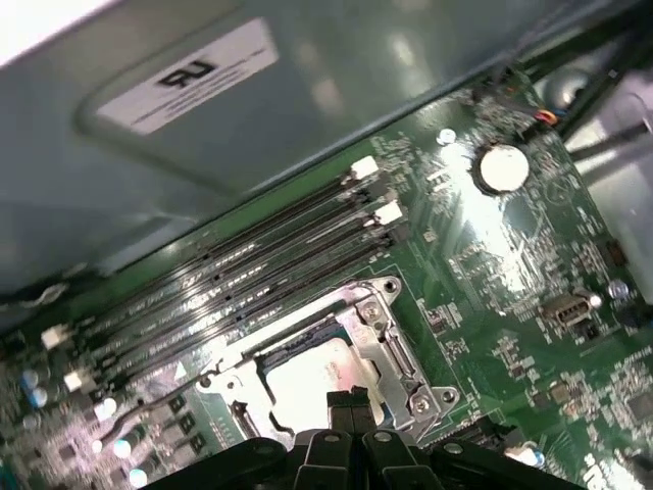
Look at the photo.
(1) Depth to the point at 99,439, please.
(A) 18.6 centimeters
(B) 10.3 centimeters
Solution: (A) 18.6 centimeters
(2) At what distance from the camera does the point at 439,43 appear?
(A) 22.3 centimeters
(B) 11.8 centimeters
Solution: (B) 11.8 centimeters
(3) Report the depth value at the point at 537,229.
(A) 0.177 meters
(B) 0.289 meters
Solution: (A) 0.177 meters
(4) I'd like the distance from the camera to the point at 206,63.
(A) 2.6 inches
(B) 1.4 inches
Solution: (A) 2.6 inches
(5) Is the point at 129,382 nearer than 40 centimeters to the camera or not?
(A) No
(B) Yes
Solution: (B) Yes
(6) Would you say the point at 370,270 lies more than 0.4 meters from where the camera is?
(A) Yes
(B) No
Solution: (B) No
